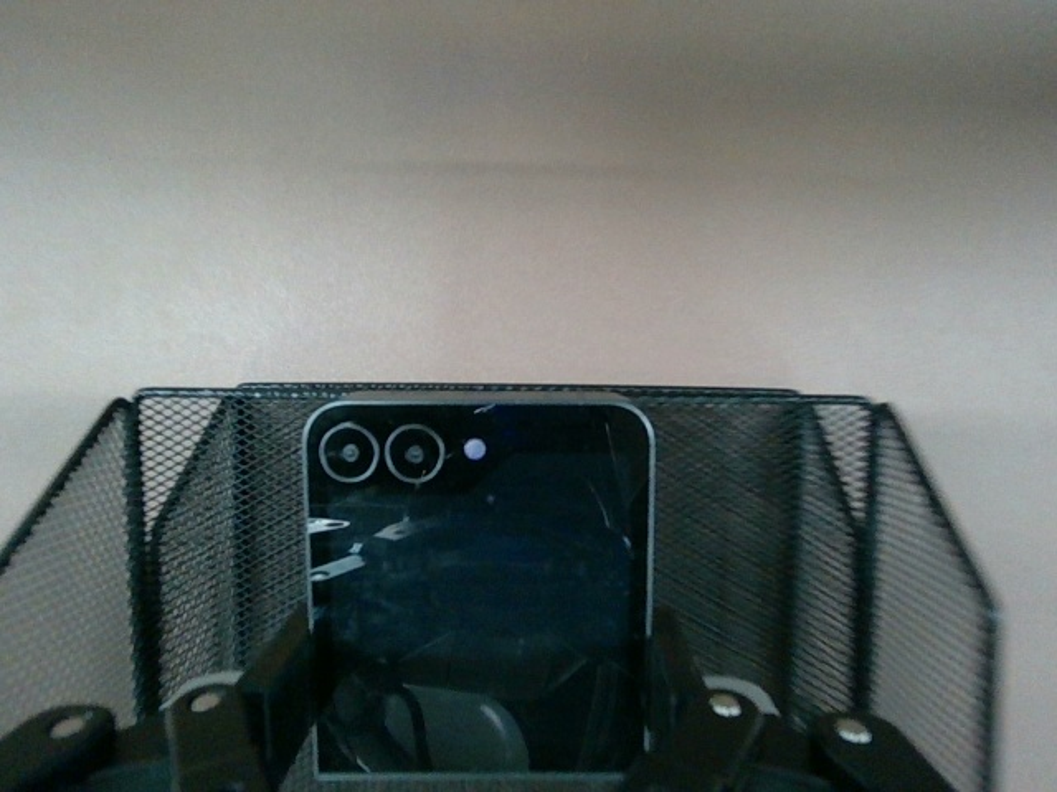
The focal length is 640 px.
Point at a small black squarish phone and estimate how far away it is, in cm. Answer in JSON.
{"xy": [483, 520], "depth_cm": 13.4}
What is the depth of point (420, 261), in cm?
27.1
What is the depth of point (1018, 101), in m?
0.267
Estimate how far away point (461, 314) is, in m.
0.271
